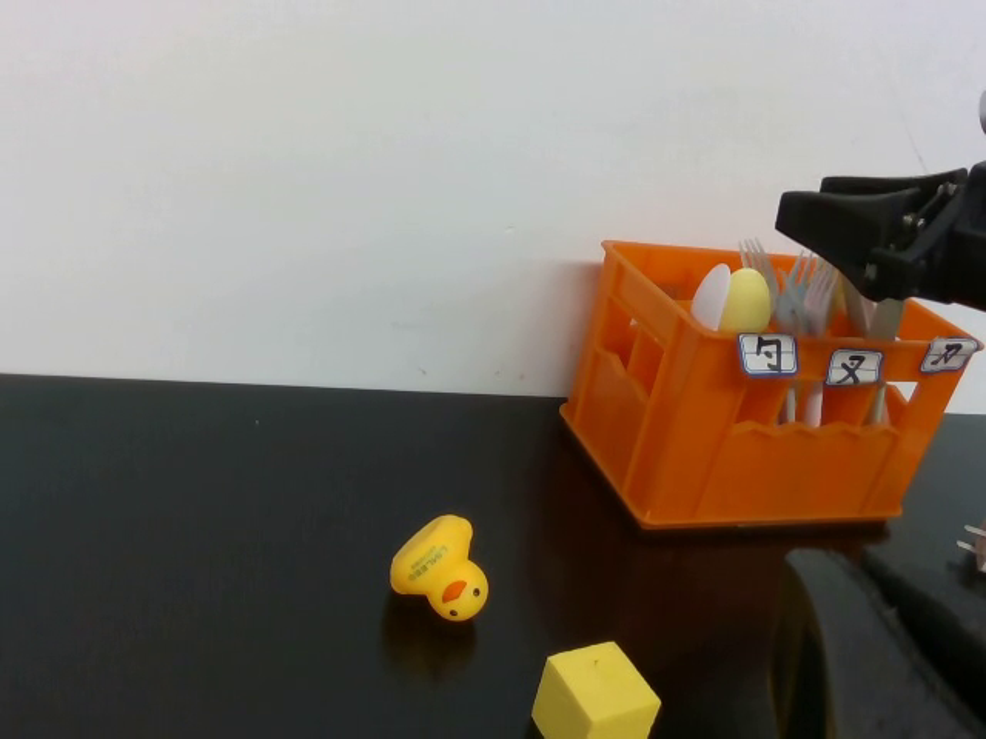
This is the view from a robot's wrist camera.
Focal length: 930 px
- If the yellow toy duck were packed so it is in the same image column as the yellow cube at <593, 696>, would that mean pushing it right?
A. no B. yes
- B
- Suppose the frame gets spun around a half turn. Would the yellow cube at <593, 696> then be to the right or left of the yellow toy duck?
A. right B. left
- B
- Trimming the picture strip by strip from its top, does the yellow toy duck survive longer than the yellow cube at <593, 696>?
A. yes B. no
- B
- Would swinging the camera left bring the orange cutlery holder at <683, 431> closer to the middle of the image?
A. yes B. no
- B
